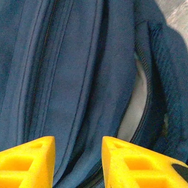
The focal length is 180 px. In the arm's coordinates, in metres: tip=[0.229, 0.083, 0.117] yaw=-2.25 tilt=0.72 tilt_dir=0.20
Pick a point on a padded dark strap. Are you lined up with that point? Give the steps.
Padded dark strap: pixel (171, 85)
Spot straight below the gripper: (104, 130)
Error right in the picture ≈ 0.037 m
Error up in the picture ≈ 0.030 m
Picture right, in the arm's axes = (cos(yaw), sin(yaw)) = (cos(-2.25), sin(-2.25)) = (-0.628, -0.778)
Picture up, in the arm's axes = (-sin(yaw), cos(yaw)) = (0.778, -0.628)
Move = error right * picture right + error up * picture up = 0.037 * (-0.628, -0.778) + 0.030 * (0.778, -0.628) = (0.000, -0.048) m
New position = tip + move = (0.229, 0.083) + (0.000, -0.048) = (0.229, 0.035) m
Length of the move = sqrt(0.000^2 + (-0.048)^2) = 0.048 m
Lined up (within 0.02 m)? 0.048 >= 0.02, so no
